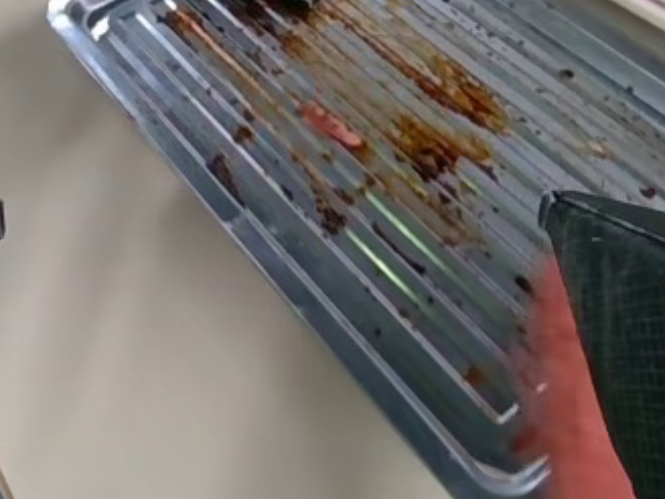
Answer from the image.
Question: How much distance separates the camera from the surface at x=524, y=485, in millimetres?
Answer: 199 mm

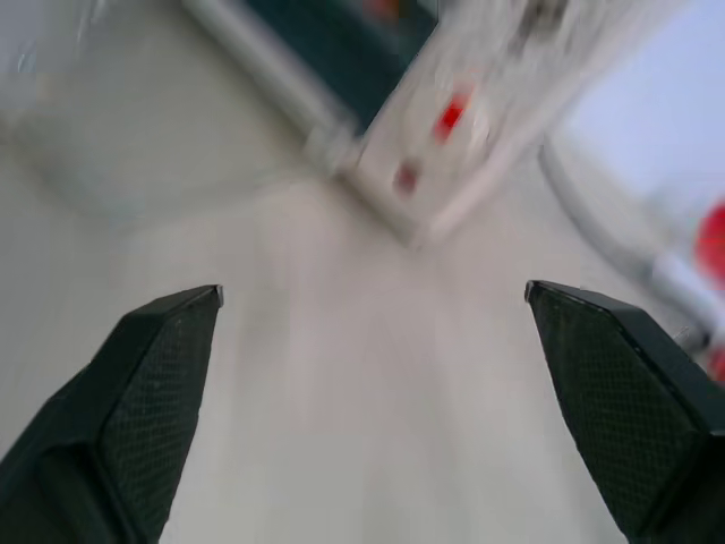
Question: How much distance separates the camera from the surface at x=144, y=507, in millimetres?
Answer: 64 mm

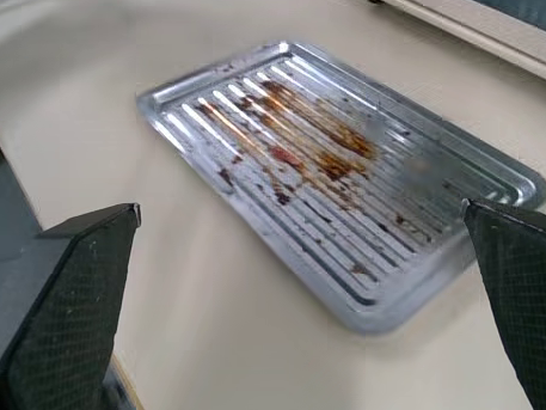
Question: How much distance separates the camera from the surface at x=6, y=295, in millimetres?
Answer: 66 mm

